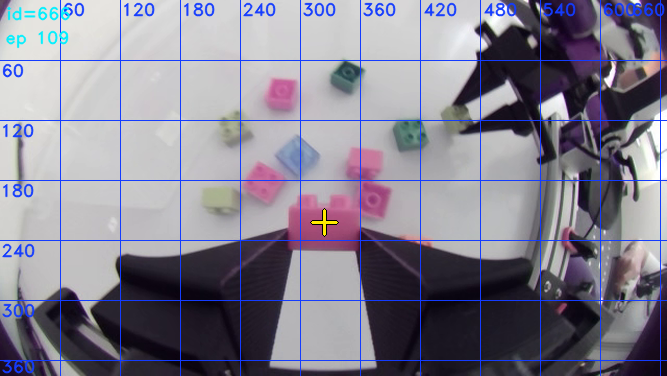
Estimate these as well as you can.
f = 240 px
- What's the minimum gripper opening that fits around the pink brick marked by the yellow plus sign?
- 0.8 inches.
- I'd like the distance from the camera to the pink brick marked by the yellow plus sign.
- 3.8 inches.
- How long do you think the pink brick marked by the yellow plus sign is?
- 1.2 inches.
